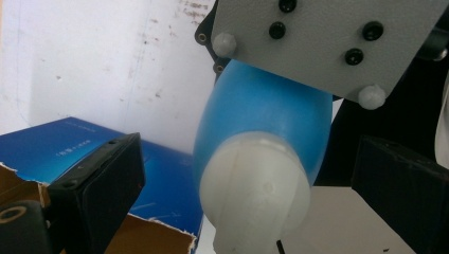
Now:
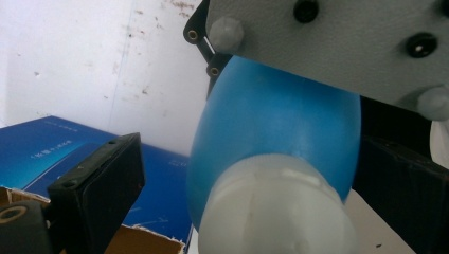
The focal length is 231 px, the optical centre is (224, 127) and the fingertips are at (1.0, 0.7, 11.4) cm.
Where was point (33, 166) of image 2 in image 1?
[58, 163]
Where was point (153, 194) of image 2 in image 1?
[166, 191]
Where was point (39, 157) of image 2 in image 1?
[63, 155]
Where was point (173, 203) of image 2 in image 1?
[184, 200]
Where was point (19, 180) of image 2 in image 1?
[48, 175]
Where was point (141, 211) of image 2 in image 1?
[155, 206]
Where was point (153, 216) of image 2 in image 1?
[166, 210]
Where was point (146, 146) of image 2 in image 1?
[159, 147]
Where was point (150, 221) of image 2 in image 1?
[164, 215]
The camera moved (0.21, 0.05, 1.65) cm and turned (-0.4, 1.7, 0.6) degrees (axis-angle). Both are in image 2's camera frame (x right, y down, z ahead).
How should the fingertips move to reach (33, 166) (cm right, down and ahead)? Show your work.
Same point in image 1: (58, 163)
Lens distortion: small
With the camera's turn undone = (58, 163) rotated by (0.4, -1.7, -0.6) degrees = (48, 164)
Parallax in x = 48 - 33 = 15 px
Pixels from centre = 48 - 224 = -176 px
Depth = (focal length * move right - pixels from centre * move ahead) / parallax = (231 * 0.21 - (-176) * 1.65) / 15 = (48.51 - (-290.4)) / 15 = 338.91 / 15 = 22.6 cm
Right of the camera: about -19.0 cm
Down from the camera: about 3.9 cm
Offset = (right, down, depth) - fingertips = (-19.0, 3.9, 22.6) - (1.0, 0.7, 11.4) = (-20.0, 3.2, 11.2) cm
Between the fingers? no
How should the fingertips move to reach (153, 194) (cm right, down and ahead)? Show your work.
Same point in image 1: (166, 191)
Lens distortion: small
With the camera's turn undone = (166, 191) rotated by (0.4, -1.7, -0.6) degrees = (159, 190)
Parallax in x = 159 - 153 = 6 px, too small to triangulate
Depth by eye: about 24.1 cm
Right of the camera: about -7.6 cm
Down from the camera: about 7.0 cm
Offset = (right, down, depth) - fingertips = (-7.6, 7.0, 24.1) - (1.0, 0.7, 11.4) = (-8.6, 6.3, 12.7) cm
Between the fingers? no
